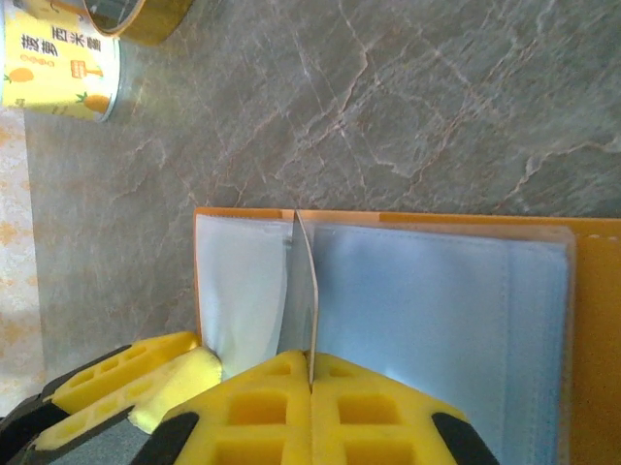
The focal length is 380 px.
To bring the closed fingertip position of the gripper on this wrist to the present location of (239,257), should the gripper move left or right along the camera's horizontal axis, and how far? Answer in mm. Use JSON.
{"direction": "left", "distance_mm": 30}

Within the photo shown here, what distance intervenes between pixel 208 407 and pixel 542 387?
0.069 m

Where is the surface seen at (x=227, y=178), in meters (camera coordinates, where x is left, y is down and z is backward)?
(0.039, -0.022, -0.168)

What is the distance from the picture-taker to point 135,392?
0.457 ft

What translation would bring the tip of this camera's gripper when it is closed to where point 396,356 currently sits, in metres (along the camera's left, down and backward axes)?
(-0.022, 0.000, -0.011)

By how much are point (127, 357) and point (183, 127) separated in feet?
0.381

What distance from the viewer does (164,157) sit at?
0.211 metres

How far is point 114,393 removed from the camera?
0.465ft

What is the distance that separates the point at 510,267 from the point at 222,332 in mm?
117

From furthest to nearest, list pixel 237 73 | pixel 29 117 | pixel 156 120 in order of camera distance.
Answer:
pixel 29 117 > pixel 156 120 > pixel 237 73

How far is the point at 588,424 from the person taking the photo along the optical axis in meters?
0.076

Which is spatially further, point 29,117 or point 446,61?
point 29,117

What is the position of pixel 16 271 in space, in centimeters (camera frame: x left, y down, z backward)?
(42.9, 6.1, -54.2)

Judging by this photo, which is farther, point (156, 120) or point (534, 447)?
point (156, 120)

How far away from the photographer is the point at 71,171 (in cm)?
34.9

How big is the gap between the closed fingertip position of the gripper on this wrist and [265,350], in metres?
0.053

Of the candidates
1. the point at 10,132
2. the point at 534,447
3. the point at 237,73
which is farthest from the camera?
the point at 10,132

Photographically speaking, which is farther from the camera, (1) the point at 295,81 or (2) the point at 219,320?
(2) the point at 219,320

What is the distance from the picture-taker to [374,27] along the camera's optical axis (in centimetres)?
11.1

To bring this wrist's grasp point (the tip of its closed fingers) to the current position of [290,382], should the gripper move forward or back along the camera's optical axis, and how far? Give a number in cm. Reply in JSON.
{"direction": "back", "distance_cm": 1.9}

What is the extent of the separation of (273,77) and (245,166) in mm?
37

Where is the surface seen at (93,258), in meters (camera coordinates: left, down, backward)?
(0.183, 0.024, -0.312)

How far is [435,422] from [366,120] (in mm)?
84

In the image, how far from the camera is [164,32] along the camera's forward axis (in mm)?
199

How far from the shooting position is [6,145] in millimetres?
551

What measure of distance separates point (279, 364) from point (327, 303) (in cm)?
4.1

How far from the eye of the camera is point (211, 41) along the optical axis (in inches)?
6.80
